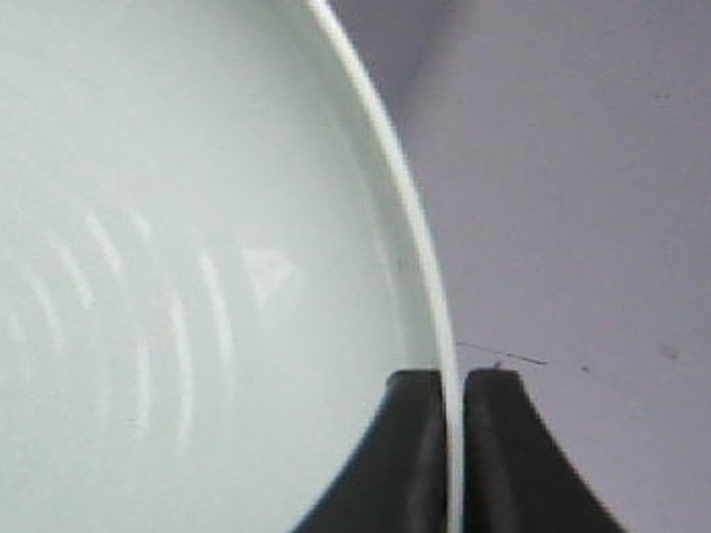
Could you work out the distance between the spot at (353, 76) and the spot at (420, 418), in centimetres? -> 4.0 cm
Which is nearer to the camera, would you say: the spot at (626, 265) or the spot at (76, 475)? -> The spot at (76, 475)
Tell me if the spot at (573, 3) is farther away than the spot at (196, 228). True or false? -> True
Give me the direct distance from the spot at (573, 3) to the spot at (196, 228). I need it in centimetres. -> 217.5 cm
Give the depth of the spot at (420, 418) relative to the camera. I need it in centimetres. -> 10.2 cm
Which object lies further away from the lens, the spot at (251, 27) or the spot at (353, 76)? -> The spot at (251, 27)
